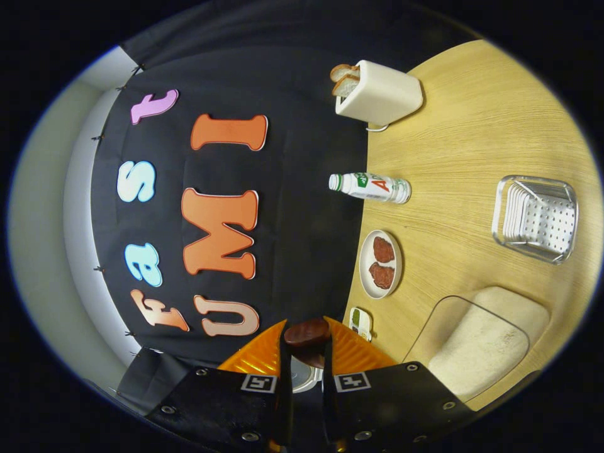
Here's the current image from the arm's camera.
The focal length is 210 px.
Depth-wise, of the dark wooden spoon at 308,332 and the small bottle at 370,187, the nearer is the dark wooden spoon.
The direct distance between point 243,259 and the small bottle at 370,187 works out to 57.9 cm.
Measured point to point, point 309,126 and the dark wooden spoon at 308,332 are 79.9 cm apart.
